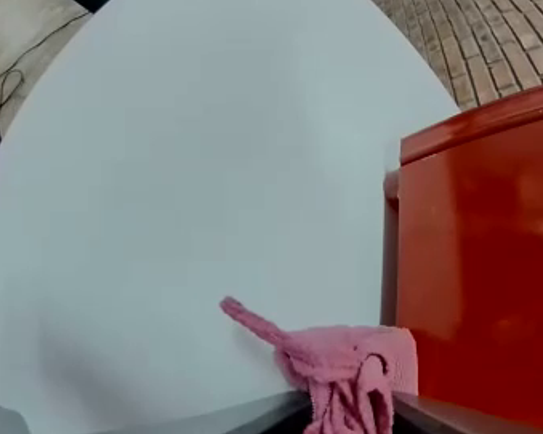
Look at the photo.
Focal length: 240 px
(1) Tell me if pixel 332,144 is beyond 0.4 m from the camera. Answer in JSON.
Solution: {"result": false}
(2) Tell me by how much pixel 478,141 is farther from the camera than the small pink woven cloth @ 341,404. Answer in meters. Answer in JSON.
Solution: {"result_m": 0.028}
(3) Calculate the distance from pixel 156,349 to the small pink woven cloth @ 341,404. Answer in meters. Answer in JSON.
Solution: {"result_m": 0.069}
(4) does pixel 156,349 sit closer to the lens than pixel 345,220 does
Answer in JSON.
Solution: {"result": true}
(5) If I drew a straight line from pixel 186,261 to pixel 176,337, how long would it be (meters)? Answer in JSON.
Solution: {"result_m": 0.027}
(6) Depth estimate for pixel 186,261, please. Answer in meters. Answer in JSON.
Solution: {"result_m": 0.091}
